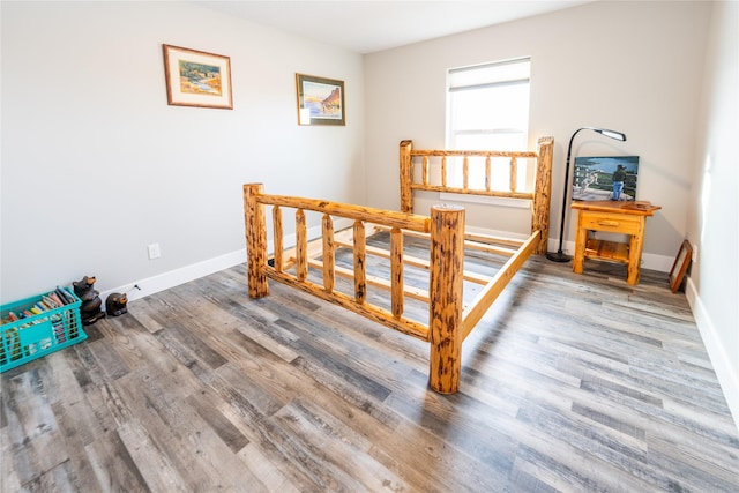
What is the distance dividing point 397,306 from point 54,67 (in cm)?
257

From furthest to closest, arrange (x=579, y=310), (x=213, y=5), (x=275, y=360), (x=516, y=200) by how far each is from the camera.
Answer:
1. (x=516, y=200)
2. (x=213, y=5)
3. (x=579, y=310)
4. (x=275, y=360)

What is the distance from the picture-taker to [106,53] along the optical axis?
2.52 meters

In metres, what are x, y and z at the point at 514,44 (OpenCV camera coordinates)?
(1.39, -1.94, 3.57)

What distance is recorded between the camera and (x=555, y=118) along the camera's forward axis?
349cm

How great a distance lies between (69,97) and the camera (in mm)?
2391

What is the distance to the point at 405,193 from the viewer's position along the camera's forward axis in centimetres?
451

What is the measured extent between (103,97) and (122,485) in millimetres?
2421

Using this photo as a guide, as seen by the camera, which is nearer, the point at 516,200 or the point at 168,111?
the point at 168,111

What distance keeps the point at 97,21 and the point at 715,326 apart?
4128 mm

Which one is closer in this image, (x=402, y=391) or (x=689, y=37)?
(x=402, y=391)

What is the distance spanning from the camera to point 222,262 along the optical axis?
345cm

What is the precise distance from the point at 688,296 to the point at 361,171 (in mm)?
3575

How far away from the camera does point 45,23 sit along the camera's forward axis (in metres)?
2.24

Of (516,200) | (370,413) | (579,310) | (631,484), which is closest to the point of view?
(631,484)

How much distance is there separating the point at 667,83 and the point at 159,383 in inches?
160

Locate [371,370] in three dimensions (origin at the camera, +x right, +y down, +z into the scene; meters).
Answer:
(0.01, 0.64, 1.94)

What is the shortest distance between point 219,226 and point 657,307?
11.5ft

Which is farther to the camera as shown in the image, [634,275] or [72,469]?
[634,275]

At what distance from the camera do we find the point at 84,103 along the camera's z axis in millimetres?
2459

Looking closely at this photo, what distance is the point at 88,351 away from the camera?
2154 millimetres

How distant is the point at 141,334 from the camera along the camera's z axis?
234 cm

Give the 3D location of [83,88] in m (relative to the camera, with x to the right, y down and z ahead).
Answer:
(-1.88, -1.04, 2.44)
